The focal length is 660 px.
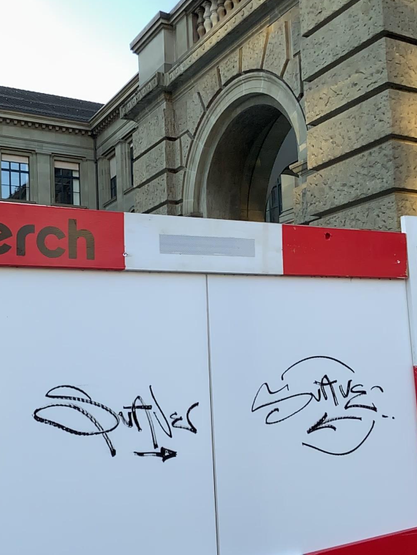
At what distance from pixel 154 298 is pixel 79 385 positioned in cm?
30

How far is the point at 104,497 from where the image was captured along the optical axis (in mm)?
1585

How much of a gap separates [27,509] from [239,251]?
860 mm

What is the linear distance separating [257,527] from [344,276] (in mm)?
789

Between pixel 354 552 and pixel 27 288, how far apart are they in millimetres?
1214

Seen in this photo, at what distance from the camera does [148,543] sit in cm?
163

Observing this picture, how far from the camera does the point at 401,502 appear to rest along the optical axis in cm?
207

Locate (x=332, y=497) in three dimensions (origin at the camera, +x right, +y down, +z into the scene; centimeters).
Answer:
(36, 65, 194)

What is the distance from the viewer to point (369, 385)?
2.06 m

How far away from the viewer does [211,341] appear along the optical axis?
1797 millimetres

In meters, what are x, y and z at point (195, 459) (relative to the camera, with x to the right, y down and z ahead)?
(-0.03, 0.48, 1.73)

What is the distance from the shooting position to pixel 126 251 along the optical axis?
169 cm

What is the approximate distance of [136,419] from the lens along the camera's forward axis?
65.2 inches

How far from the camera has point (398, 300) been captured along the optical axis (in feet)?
7.15

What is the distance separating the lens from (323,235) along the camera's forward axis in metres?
2.01

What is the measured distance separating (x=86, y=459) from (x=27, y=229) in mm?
567

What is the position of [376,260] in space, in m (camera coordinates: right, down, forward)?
(0.53, -0.05, 2.12)
